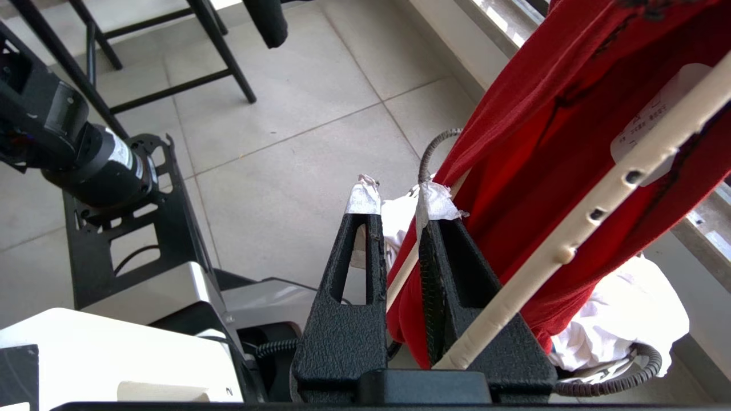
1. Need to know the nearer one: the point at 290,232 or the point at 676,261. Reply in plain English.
Looking at the point at 290,232 and the point at 676,261, the camera sits closer to the point at 676,261.
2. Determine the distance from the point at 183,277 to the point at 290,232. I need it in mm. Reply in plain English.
As the crow flies, the point at 183,277 to the point at 290,232 is 567 mm.
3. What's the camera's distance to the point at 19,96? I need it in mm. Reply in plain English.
Relative to the camera, the point at 19,96 sits at a depth of 316 mm.
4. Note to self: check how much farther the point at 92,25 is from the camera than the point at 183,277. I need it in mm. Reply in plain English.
Relative to the camera, the point at 92,25 is deeper than the point at 183,277 by 731 mm.
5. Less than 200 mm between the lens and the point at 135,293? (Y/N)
N
